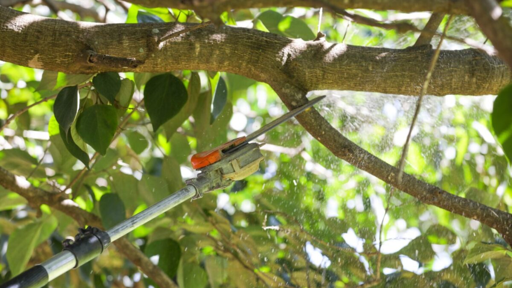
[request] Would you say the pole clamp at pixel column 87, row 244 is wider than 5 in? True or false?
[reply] false
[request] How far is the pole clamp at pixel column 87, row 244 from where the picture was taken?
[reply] 1.635 m
